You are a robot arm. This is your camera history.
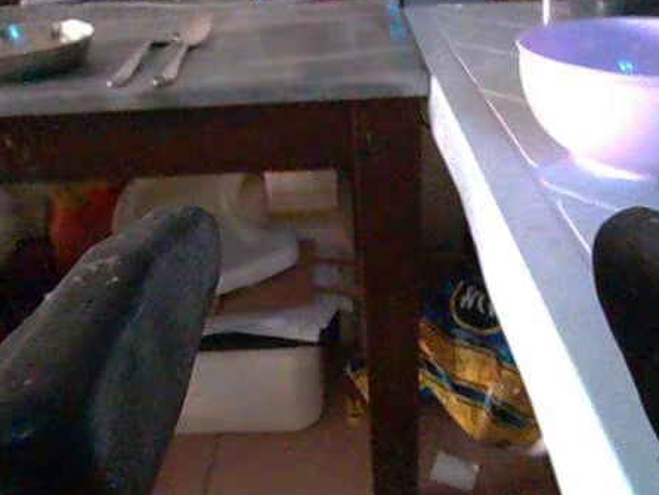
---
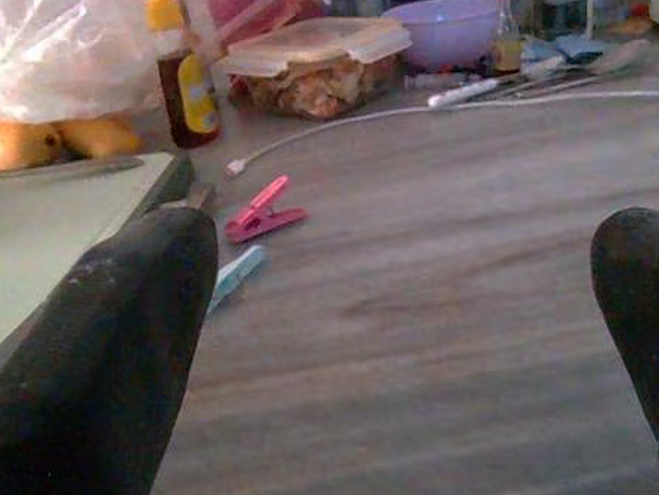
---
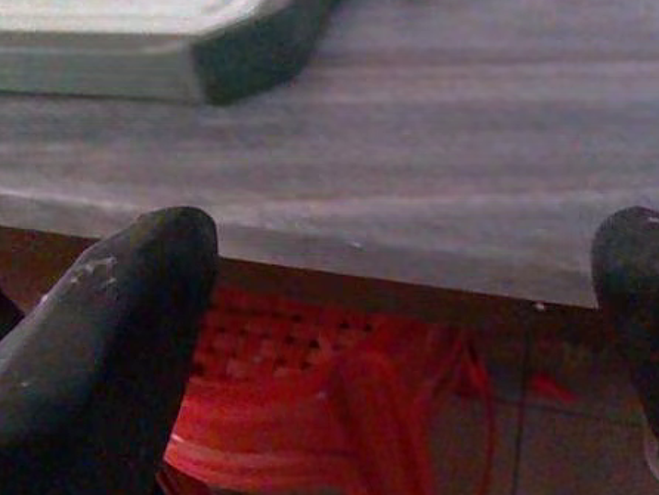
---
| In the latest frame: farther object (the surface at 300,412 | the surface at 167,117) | The surface at 300,412. |
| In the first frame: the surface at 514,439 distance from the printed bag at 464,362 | 5.0 inches. |
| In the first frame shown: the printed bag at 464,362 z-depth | 35.7 inches. |
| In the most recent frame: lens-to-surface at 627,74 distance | 6.2 inches. |
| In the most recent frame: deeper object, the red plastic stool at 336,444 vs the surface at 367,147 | The red plastic stool at 336,444. |
